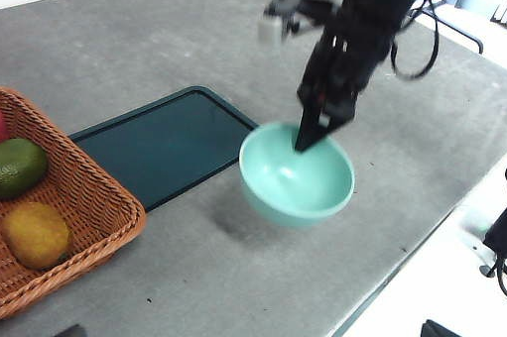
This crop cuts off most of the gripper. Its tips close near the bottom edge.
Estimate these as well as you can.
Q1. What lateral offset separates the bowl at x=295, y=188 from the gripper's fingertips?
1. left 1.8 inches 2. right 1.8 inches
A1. 2

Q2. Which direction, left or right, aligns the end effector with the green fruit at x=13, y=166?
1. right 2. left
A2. 2

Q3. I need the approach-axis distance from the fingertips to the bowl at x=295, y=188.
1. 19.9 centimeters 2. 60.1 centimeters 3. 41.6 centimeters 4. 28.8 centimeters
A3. 3

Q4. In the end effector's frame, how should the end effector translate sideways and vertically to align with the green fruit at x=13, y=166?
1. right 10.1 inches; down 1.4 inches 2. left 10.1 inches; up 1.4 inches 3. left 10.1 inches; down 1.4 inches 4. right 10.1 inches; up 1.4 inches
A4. 3

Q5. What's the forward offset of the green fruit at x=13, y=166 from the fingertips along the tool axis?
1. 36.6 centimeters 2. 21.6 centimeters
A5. 1

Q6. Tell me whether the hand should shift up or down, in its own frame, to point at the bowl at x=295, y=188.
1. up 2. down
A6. 2

